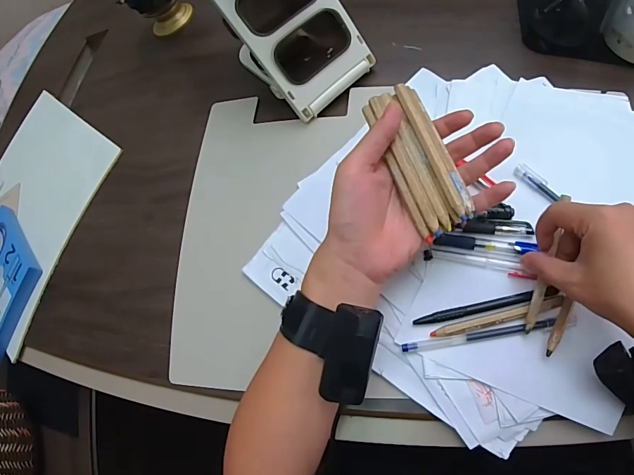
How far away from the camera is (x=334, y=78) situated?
0.435 meters

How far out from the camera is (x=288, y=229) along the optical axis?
1.359ft

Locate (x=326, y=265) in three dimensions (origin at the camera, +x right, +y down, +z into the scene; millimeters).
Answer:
(7, 20, 314)

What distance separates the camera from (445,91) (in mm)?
412

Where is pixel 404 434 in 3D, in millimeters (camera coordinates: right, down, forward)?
(69, 170, 340)

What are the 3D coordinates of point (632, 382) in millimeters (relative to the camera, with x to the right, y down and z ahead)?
(228, 109, 243)

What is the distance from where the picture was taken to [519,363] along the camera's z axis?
0.316 m

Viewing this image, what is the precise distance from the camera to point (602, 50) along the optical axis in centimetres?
39.9

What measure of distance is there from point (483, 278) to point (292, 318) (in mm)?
165

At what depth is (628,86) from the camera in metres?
0.373

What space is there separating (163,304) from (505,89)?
0.413 meters

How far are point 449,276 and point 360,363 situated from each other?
12.6 cm

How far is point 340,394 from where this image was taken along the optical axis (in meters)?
0.287

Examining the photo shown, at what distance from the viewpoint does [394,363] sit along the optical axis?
1.143ft

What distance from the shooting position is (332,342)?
29.5cm

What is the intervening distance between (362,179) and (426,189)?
4.8cm
